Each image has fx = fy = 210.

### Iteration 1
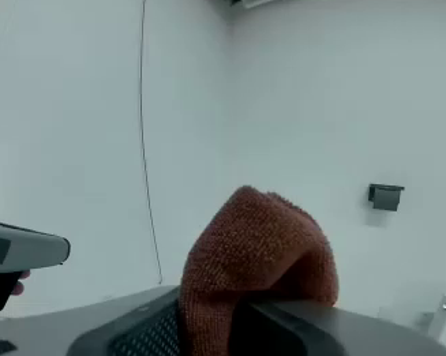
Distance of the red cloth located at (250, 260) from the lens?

approximately 2.8 in

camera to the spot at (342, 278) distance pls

approximately 43.4 in


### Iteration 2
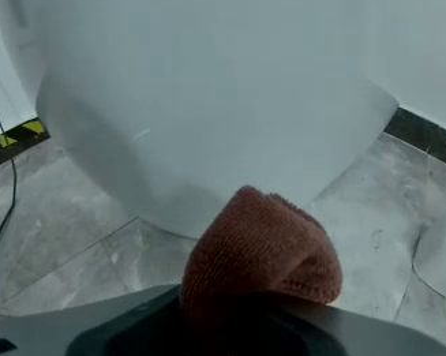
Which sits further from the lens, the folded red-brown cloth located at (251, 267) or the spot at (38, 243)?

the spot at (38, 243)

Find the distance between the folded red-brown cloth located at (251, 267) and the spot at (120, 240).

approximately 11.8 in

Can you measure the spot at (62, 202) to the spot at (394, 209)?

approximately 27.1 in

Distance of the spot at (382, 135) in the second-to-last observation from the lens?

approximately 40.5 in

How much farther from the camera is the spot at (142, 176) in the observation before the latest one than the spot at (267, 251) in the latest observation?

38.0 in

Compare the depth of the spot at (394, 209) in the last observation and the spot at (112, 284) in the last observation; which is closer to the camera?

the spot at (112, 284) in the last observation

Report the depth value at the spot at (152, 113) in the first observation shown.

approximately 41.8 in

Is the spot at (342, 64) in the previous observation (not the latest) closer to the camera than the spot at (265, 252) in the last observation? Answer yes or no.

no

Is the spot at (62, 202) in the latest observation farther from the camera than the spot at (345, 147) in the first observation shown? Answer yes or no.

no

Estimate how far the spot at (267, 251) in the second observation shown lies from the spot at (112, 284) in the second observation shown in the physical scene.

approximately 10.9 in

